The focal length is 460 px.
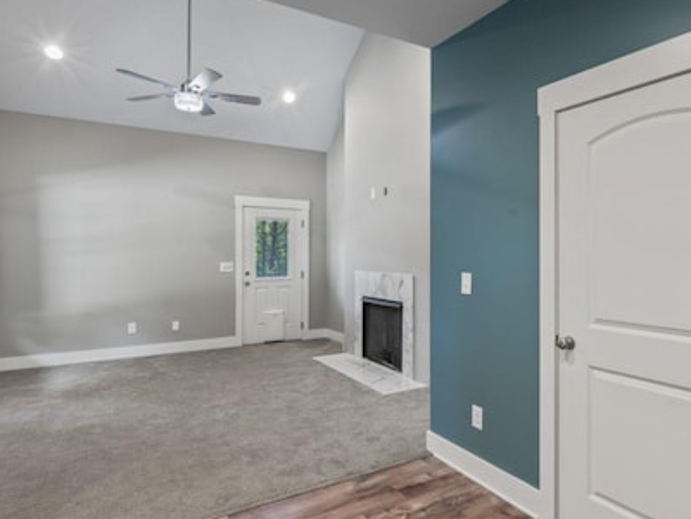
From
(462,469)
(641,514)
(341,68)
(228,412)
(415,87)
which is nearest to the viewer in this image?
(641,514)

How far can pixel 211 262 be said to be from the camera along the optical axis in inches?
263

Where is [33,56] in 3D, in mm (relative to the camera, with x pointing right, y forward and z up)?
(-3168, 5116, 2100)

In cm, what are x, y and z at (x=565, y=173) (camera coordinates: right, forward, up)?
(102, 203, 40)

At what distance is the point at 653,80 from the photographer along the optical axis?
1.65m

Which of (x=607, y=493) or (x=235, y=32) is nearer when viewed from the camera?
(x=607, y=493)

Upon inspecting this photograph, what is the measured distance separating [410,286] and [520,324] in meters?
2.50

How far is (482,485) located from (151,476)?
1.94 m

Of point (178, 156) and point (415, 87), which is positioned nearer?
point (415, 87)

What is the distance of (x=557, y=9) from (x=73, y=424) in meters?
4.31

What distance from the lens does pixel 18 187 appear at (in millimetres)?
5684

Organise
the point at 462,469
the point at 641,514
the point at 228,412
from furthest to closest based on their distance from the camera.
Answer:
the point at 228,412, the point at 462,469, the point at 641,514

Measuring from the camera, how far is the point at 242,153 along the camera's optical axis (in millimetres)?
6817

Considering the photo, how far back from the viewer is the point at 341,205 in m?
7.12

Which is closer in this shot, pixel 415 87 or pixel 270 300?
pixel 415 87

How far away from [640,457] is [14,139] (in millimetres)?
6627

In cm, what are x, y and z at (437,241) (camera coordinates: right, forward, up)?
(60, 291, 12)

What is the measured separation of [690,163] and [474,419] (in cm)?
174

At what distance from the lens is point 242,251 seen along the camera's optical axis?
6.82 meters

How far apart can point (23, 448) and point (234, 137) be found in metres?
4.50

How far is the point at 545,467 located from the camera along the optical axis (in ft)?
7.08

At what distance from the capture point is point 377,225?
5434mm

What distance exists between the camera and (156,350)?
20.8 ft
